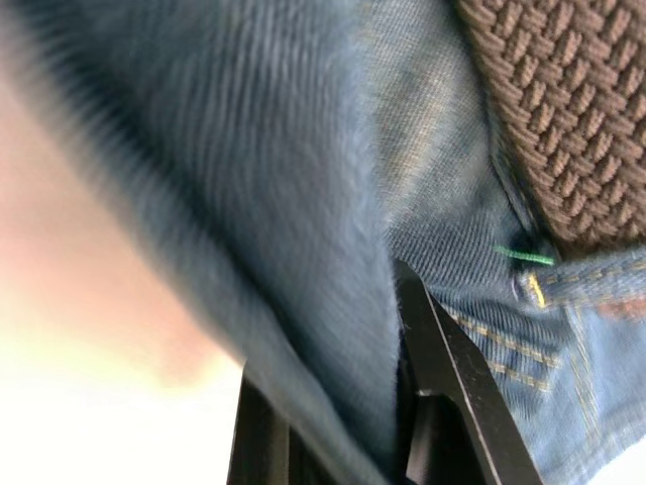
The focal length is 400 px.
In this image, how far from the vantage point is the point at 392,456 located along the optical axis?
0.206 feet

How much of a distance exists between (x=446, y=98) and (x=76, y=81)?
85 millimetres

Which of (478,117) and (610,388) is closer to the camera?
(478,117)

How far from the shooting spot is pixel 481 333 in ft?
0.337

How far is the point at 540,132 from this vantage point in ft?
0.293

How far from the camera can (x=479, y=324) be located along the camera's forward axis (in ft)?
0.337

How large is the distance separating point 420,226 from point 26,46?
0.320 ft

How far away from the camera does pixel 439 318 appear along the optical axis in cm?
6.9

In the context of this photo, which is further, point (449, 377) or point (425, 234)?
point (425, 234)

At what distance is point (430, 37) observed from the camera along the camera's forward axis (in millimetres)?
88

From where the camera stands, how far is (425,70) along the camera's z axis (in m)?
0.090

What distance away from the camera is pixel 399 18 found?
0.279ft

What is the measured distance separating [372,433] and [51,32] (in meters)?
0.101

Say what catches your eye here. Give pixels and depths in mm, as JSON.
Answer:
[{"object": "belt", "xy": [565, 111], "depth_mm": 85}]

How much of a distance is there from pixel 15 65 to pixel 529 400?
15.8 centimetres

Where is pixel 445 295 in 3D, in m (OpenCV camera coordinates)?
(0.033, 0.016, 0.100)

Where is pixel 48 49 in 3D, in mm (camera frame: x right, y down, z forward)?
(-58, -39, 82)

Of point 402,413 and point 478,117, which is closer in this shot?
point 402,413
